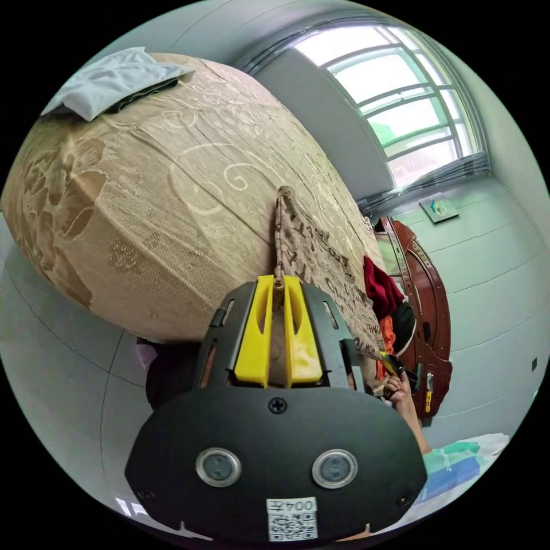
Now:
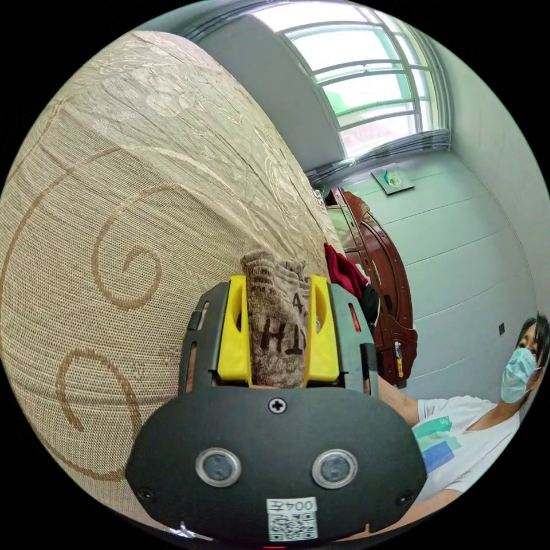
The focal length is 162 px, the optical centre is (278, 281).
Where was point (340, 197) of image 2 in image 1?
[388, 225]
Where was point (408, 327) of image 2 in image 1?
[444, 358]
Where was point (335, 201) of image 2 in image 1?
[383, 228]
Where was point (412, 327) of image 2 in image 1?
[448, 359]
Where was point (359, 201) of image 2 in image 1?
[407, 230]
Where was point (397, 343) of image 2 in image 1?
[430, 374]
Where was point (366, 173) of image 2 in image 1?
[415, 203]
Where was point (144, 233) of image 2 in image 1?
[242, 178]
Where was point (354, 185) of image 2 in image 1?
[403, 214]
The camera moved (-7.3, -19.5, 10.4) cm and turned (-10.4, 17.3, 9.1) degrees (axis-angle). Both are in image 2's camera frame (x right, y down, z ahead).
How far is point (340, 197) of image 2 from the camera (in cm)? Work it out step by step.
Match in image 1: (388, 225)
Lens distortion: too large to triangulate
Depth ≈ 198.9 cm
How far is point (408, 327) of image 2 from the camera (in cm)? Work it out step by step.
Match in image 1: (444, 358)
Lens distortion: too large to triangulate
Depth ≈ 127.6 cm
